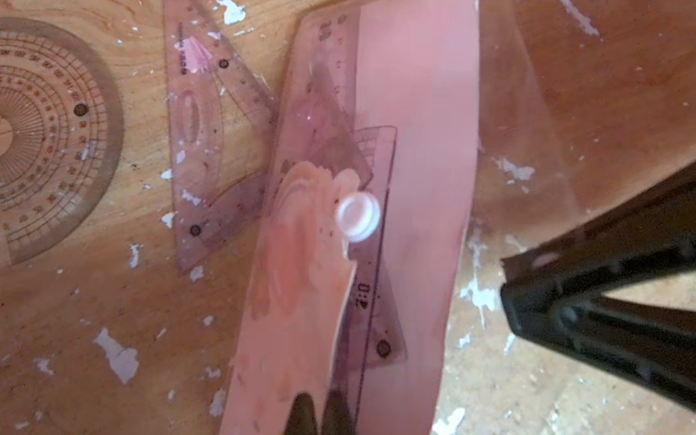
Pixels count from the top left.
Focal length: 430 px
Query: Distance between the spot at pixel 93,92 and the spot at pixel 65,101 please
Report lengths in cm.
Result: 1.1
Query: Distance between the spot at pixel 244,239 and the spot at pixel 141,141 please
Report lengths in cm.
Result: 5.7
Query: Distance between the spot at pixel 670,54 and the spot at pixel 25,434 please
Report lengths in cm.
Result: 32.3
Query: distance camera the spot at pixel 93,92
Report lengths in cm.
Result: 16.7
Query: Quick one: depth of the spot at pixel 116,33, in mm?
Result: 173
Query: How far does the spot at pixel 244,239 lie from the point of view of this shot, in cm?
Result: 17.0
